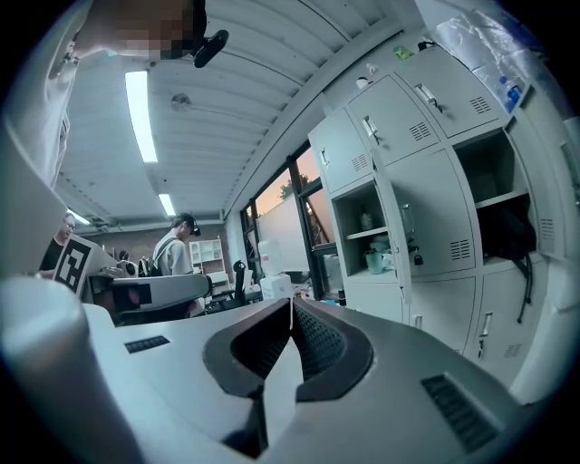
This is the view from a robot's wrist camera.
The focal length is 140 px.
the point at (205,182) depth (from camera):
2.58 m
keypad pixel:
Not in this picture
the open locker at (362,245) camera distance:
0.81 m
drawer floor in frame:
False
